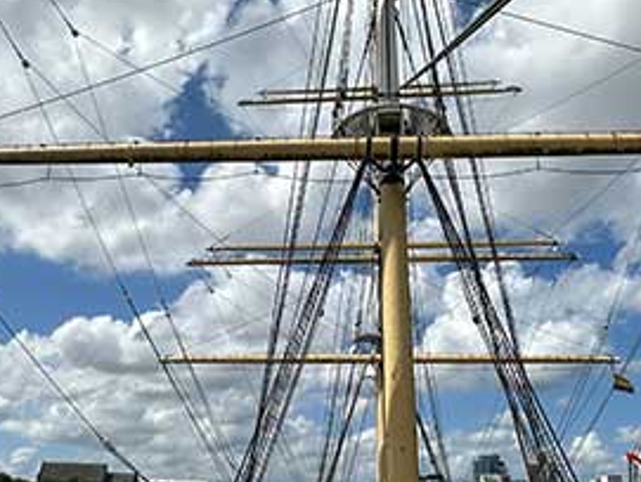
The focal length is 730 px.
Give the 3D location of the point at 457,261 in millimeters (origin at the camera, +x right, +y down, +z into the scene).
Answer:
(2914, 445, 15413)

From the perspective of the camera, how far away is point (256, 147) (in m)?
14.3

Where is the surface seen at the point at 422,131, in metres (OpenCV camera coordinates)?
(2.11, -2.24, 15.21)

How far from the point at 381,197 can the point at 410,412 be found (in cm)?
449

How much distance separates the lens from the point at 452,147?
14323 millimetres

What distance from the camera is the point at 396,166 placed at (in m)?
14.6

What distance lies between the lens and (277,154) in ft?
47.6

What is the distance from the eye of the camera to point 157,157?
14.4 meters

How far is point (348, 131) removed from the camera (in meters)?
15.3

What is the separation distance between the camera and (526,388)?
1345 centimetres

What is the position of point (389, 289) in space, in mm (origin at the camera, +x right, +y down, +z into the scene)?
(1277, 912, 13440)

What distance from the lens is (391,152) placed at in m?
14.1

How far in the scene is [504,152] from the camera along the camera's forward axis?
14.4 m

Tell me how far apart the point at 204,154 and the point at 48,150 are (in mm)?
2988
